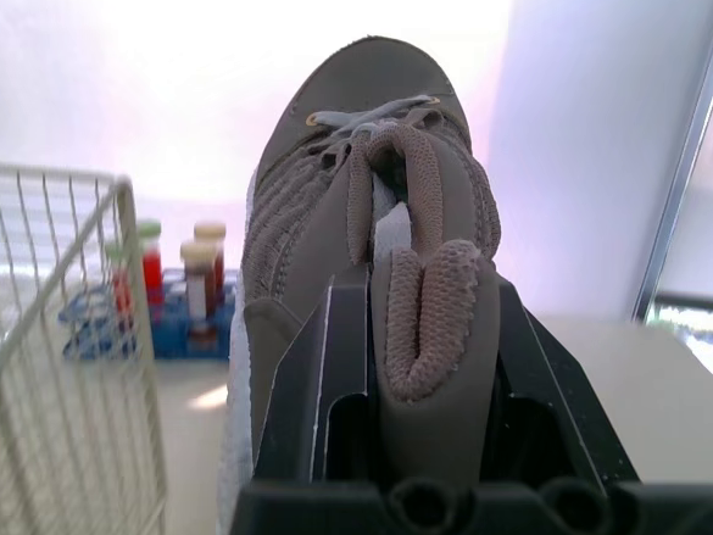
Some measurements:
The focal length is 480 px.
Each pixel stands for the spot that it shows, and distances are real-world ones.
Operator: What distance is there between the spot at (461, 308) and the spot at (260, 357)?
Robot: ~0.060 m
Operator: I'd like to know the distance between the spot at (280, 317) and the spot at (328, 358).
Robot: ~0.046 m
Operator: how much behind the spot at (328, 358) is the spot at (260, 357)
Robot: ~0.047 m
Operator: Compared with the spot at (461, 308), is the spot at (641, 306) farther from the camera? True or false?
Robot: True
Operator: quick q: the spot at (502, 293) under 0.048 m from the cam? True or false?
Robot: False
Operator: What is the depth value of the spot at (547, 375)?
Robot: ~0.062 m
